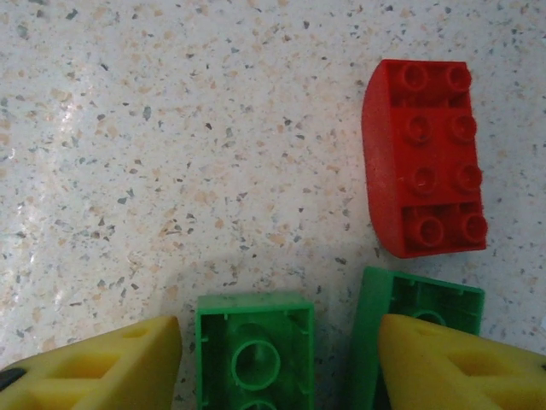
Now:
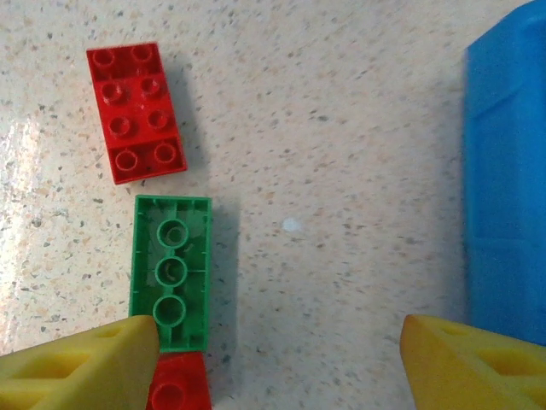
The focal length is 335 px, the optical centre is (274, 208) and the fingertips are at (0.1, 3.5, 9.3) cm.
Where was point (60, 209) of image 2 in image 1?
[296, 267]
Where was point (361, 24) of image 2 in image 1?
out of view
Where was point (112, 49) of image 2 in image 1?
[422, 65]
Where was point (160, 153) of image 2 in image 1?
[471, 225]
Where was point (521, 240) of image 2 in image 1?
out of view
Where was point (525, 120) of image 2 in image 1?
out of view
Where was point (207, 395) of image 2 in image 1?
out of view
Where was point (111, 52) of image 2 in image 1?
[422, 69]
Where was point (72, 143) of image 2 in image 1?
[319, 177]
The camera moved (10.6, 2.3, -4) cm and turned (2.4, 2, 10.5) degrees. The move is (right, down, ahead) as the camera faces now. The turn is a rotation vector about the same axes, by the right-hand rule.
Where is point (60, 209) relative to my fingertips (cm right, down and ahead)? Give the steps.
In image 1: (296, 267)
Lens distortion: small
Corrected for the turn = (296, 267) rotated by (-2.4, -2, -10.5) degrees = (296, 277)
Disparity in x = 296 - 60 = 236 px
Pixels from centre = 296 - 274 = 22 px
Depth = (focal length × move right - pixels from centre × move ahead) / disparity = (335 × 10.6 - 22 × (-4)) / 236 = (3551 - (-88)) / 236 = 3639 / 236 = 15.4 cm
Right of the camera = (x - centre x) × depth / focal length = (60 - 274) × 15.4 / 335 = -9.8 cm
Down from the camera = (y - centre y) × depth / focal length = (209 - 208) × 15.4 / 335 = 0.0 cm
From the fingertips = (right, down, depth) - fingertips = (-9.8, 0.0, 15.4) - (0.1, 3.5, 9.3) = (-9.9, -3.5, 6.1) cm
Is that point where the fingertips would close? no
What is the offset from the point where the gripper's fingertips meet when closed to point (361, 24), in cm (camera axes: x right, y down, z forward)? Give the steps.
In image 1: out of view, so can't triangulate
Estimated depth ≈ 20.4 cm
Right of the camera = (x - centre x) × depth / focal length = (361 - 274) × 20.4 / 335 = 5.3 cm
Down from the camera = (y - centre y) × depth / focal length = (24 - 208) × 20.4 / 335 = -11.2 cm
From the fingertips = (right, down, depth) - fingertips = (5.3, -11.2, 20.4) - (0.1, 3.5, 9.3) = (5.2, -14.7, 11.1) cm
Is that point where the fingertips would close? no
